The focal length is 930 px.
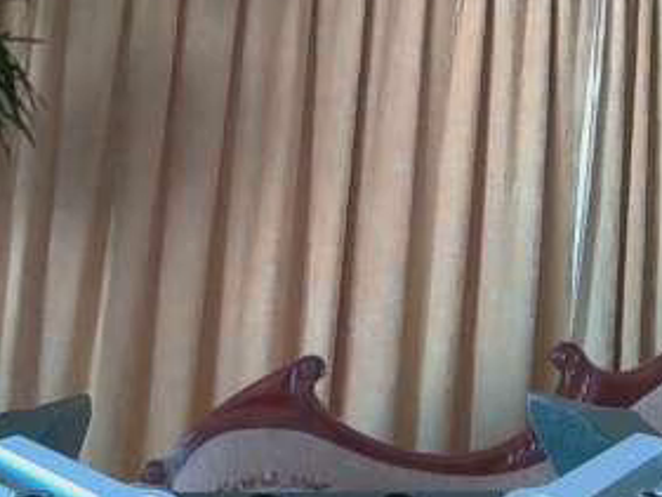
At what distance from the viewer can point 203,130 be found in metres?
2.618

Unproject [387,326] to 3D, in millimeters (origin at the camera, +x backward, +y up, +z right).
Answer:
(-2581, -211, 152)

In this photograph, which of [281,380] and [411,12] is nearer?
[281,380]

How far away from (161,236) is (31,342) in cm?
47.0

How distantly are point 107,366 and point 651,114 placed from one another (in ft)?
5.560

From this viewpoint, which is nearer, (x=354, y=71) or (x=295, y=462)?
(x=295, y=462)

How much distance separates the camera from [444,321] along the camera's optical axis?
2598 mm

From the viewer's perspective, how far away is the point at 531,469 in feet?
6.498

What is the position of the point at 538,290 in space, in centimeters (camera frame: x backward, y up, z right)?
(-260.1, -11.4, 56.5)

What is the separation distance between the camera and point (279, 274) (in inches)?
102.31

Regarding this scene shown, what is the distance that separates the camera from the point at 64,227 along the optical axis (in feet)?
8.525

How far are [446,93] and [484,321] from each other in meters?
0.646

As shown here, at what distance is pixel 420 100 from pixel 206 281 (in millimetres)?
795

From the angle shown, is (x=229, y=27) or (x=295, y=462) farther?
(x=229, y=27)

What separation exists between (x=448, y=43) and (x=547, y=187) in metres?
0.490

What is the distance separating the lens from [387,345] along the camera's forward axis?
8.455ft

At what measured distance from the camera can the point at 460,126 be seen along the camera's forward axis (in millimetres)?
2614

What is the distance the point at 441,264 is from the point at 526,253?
0.759ft

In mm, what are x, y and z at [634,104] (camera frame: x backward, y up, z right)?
(-2649, 406, 850)

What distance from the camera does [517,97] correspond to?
8.600 ft

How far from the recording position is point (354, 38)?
262.1cm
